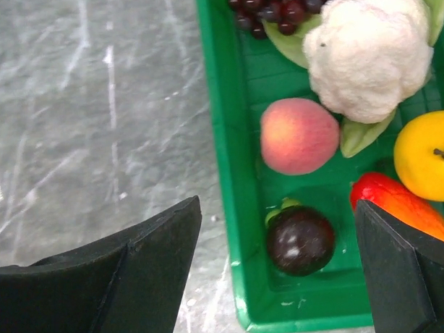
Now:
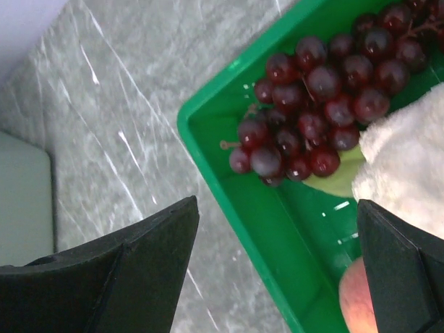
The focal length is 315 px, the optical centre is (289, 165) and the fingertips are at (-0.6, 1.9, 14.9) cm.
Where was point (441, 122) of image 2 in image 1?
out of view
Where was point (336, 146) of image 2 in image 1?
[306, 3]
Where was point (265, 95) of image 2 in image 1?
out of view
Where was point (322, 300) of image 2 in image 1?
[240, 133]
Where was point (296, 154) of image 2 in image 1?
out of view
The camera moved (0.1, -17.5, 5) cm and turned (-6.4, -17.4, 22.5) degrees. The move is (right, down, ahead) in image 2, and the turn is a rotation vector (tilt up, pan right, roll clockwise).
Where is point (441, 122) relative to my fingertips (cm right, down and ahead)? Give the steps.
In image 1: out of view, so can't triangulate
Depth by eye: about 15.8 cm
Right of the camera = (x - centre x) * depth / focal length = (441 - 289) * 15.8 / 315 = 7.6 cm
Down from the camera = (y - centre y) * depth / focal length = (122 - 165) * 15.8 / 315 = -2.2 cm
From the fingertips = (right, down, depth) - fingertips = (7.6, -2.2, 15.8) - (-0.6, 1.9, 14.9) = (8.2, -4.1, 0.9) cm
If I closed now, would that point be between the fingertips? no
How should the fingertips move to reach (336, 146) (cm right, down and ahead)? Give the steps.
In image 1: (306, 3)
Lens distortion: small
Without the rotation = (306, 3) rotated by (6.4, 17.4, -22.5) degrees = (329, -63)
Shift in y = -63 - 146 = -209 px
Pixels from centre = -63 - 165 = -228 px
Depth = (focal length * move down - pixels from centre * move ahead) / shift = (315 * (-17.5) - (-228) * 5) / (-209) = (-5512.5 - (-1140)) / (-209) = -4372.5 / (-209) = 20.9 cm
Right of the camera = (x - centre x) * depth / focal length = (336 - 289) * 20.9 / 315 = 3.1 cm
Down from the camera = (y - centre y) * depth / focal length = (146 - 165) * 20.9 / 315 = -1.3 cm
From the fingertips = (right, down, depth) - fingertips = (3.1, -1.3, 20.9) - (-0.6, 1.9, 14.9) = (3.7, -3.2, 6.0) cm
If I closed now, would that point be between the fingertips? no
